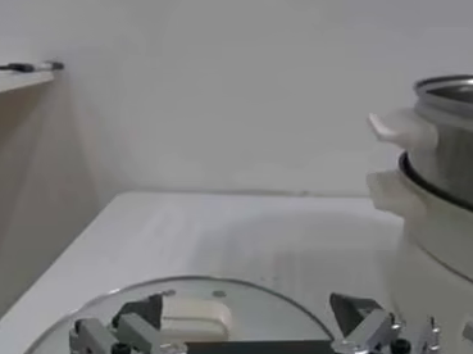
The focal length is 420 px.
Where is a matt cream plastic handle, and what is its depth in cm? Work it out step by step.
Position in the image: (399, 128)
Edge pixels: (374, 132), (435, 128)
Apparent span = sqrt((435 - 374)**2 + (132 - 128)**2) = 61 px
Physical span ~ 4.5 cm
Depth = focal length * physical span / apparent span = 420 * 4.5 / 61 = 31.0 cm
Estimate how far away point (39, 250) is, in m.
0.836
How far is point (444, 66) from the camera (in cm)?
62.1
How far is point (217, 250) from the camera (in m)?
0.555
